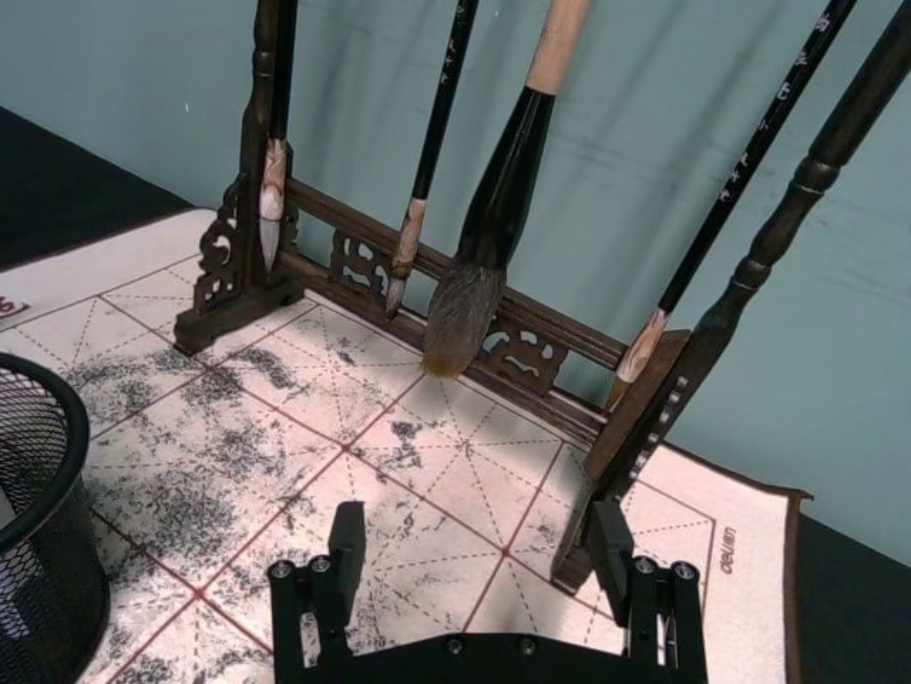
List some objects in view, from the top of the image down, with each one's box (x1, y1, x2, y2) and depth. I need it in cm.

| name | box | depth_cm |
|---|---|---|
| dark wooden brush stand | [175, 0, 911, 593] | 34.0 |
| large calligraphy brush | [423, 0, 589, 376] | 24.7 |
| large calligraphy brush | [605, 0, 855, 412] | 18.1 |
| large calligraphy brush | [386, 0, 478, 318] | 26.5 |
| white calligraphy practice mat | [0, 211, 801, 684] | 27.3 |
| black mesh pen holder | [0, 353, 110, 684] | 16.5 |

